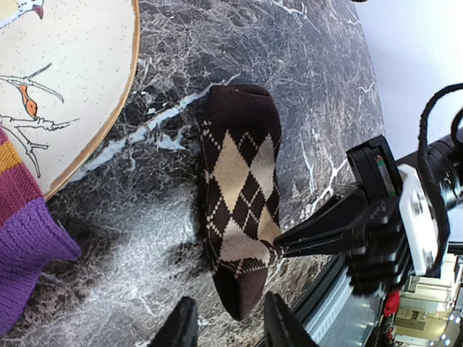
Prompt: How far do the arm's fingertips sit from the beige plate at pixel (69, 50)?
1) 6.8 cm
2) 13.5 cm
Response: 2

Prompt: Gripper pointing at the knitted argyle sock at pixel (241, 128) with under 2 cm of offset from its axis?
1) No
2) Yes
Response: 1

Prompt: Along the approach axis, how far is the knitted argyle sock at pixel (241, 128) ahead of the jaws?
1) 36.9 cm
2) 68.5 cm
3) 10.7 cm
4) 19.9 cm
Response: 3

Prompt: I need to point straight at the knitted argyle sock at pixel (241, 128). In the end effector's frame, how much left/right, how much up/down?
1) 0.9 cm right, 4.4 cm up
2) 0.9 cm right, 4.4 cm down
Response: 1

